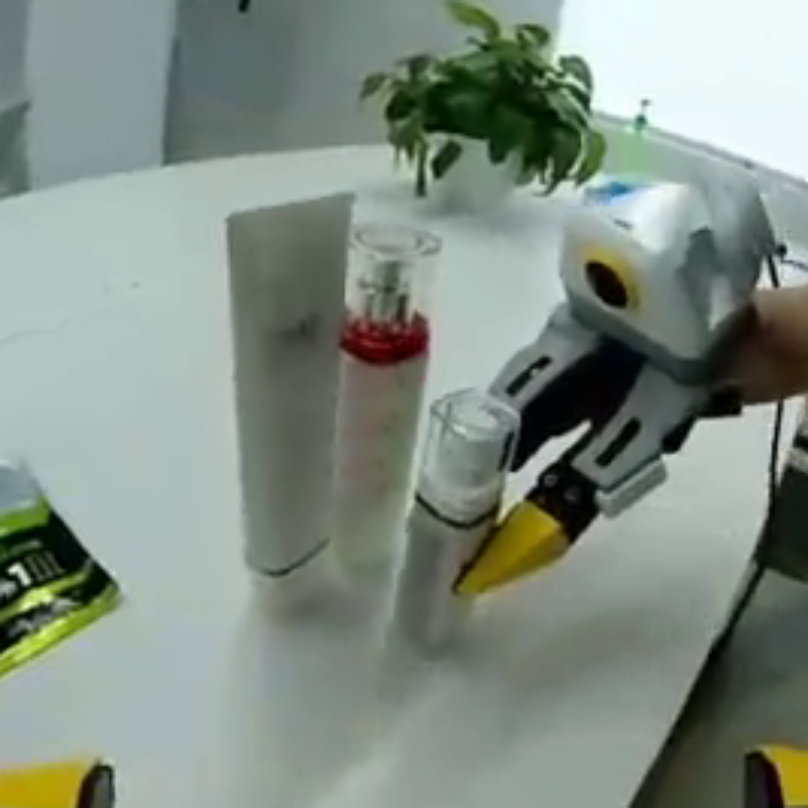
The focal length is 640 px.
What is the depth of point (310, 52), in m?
2.654
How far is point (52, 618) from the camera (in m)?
0.263
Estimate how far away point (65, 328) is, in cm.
49.7
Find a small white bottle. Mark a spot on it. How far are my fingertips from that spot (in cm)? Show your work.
Where the fingertips would meet: pixel (418, 719), depth: about 12.4 cm
Small white bottle: pixel (473, 428), depth: about 22.8 cm
Forward = object depth - fingertip depth = 22.8 - 12.4 = 10.4 cm
Right of the fingertips: about 1.8 cm
Down from the fingertips: about -6.6 cm
Total distance = sqrt(forward^2 + right^2 + down^2) = sqrt(10.4^2 + 1.8^2 + (-6.6)^2) = 12.4 cm
